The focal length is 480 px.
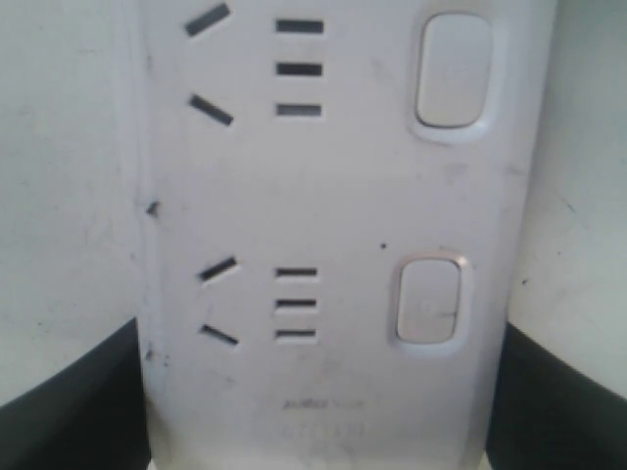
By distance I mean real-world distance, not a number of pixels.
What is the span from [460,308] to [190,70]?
0.188 ft

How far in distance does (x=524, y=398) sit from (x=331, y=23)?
0.072m

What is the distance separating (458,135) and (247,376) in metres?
0.054

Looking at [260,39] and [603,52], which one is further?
[603,52]

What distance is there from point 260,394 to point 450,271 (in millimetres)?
37

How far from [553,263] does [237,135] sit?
0.082 m

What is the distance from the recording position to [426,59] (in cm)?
7.1

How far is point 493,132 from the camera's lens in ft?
0.239

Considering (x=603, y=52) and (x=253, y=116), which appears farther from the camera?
(x=603, y=52)

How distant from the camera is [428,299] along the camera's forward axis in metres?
0.081

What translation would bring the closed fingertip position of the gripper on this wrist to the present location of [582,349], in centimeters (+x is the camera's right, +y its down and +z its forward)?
(6.5, 0.2, 0.1)

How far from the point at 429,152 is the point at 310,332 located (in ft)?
0.118

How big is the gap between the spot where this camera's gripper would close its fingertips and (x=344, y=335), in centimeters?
3.9

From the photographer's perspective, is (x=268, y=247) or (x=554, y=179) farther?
(x=554, y=179)

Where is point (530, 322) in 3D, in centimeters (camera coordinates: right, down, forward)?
(5.3, 2.7, 11.8)

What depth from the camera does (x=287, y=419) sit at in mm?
71

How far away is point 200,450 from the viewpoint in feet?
0.207

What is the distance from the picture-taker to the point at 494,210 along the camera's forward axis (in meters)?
0.076

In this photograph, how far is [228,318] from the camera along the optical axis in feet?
0.270

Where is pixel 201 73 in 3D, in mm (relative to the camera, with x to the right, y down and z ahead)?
(-16, -20, 71)

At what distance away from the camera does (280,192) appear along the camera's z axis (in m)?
0.076

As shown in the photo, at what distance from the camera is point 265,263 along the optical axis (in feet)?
0.261

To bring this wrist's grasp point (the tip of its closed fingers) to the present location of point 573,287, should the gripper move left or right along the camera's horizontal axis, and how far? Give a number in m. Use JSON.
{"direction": "right", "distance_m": 0.061}

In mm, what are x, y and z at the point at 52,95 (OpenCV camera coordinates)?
(-55, -25, 104)
